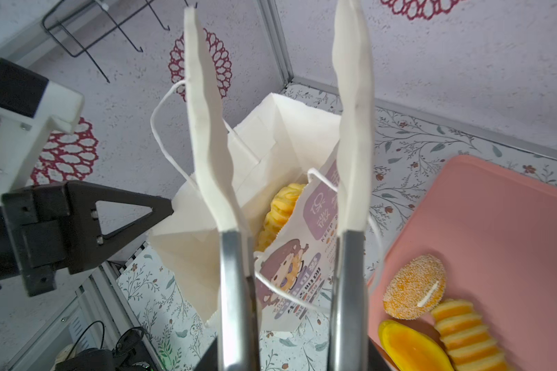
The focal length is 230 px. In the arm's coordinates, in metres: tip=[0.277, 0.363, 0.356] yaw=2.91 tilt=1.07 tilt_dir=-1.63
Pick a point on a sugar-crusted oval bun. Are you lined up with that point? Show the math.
Sugar-crusted oval bun: pixel (417, 284)
Going straight down, the gripper lands at: (290, 331)
Offset right in the image ≈ 0.106 m
Offset up in the image ≈ 0.076 m
Image right, in the arm's axes = (cos(yaw), sin(yaw)) = (cos(2.91), sin(2.91)) = (-0.973, 0.230)
Image up, in the arm's axes = (-sin(yaw), cos(yaw)) = (-0.230, -0.973)
Move = offset right * image right + offset up * image up = 0.106 * (-0.973, 0.230) + 0.076 * (-0.230, -0.973) = (-0.121, -0.050) m
Target = tip + move = (0.277, 0.363) + (-0.121, -0.050) = (0.156, 0.313) m
Distance to move = sqrt((-0.121)^2 + (-0.050)^2) = 0.131 m
Lined up (within 0.02 m)? 0.131 >= 0.02, so no
